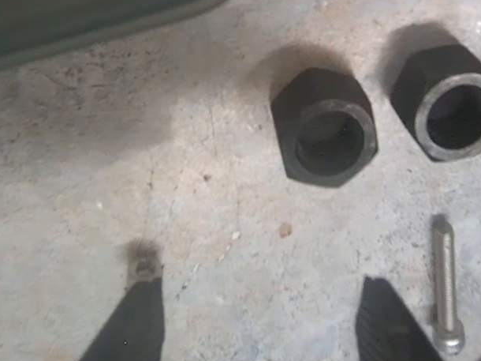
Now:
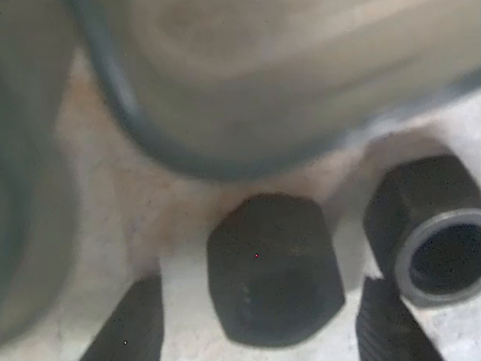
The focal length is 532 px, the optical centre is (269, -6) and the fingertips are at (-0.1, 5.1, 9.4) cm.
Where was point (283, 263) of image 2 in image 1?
[334, 107]
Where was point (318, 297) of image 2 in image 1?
[357, 143]
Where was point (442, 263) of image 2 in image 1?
[452, 125]
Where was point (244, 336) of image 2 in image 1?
[301, 173]
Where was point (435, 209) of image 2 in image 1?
[447, 73]
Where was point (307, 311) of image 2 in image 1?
[348, 154]
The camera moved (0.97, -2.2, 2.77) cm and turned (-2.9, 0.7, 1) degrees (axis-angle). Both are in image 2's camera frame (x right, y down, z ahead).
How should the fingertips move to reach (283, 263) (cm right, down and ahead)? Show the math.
Same point in image 1: (334, 107)
Lens distortion: small
Corrected for the turn = (334, 107) rotated by (2.9, -0.7, -1) degrees = (329, 78)
Disparity in y = 78 − 263 = -185 px
Pixels from centre = 78 − (-6) = 84 px
Depth = (focal length × move down − pixels from centre × move ahead) / disparity = (532 × (-2.2) − 84 × 2.77) / (-185) = (-1170.4 − 232.68) / (-185) = -1403.08 / (-185) = 7.6 cm
Right of the camera ≈ 0.2 cm
Down from the camera ≈ 3.6 cm
Offset = (right, down, depth) − fingertips = (0.2, 3.6, 7.6) − (-0.1, 5.1, 9.4) = (0.3, -1.5, -1.8) cm
Between the fingers? no
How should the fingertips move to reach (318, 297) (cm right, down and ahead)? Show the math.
Same point in image 1: (357, 143)
Lens distortion: small
Corrected for the turn = (357, 143) rotated by (2.9, -0.7, -1) degrees = (352, 113)
Disparity in y = 113 − 297 = -184 px
Pixels from centre = 113 − (-6) = 119 px
Depth = (focal length × move down − pixels from centre × move ahead) / disparity = (532 × (-2.2) − 119 × 2.77) / (-184) = (-1170.4 − 329.63) / (-184) = -1500.03 / (-184) = 8.2 cm
Right of the camera ≈ 0.8 cm
Down from the camera ≈ 4.3 cm
Offset = (right, down, depth) − fingertips = (0.8, 4.3, 8.2) − (-0.1, 5.1, 9.4) = (0.9, -0.8, -1.2) cm
Between the fingers? maybe
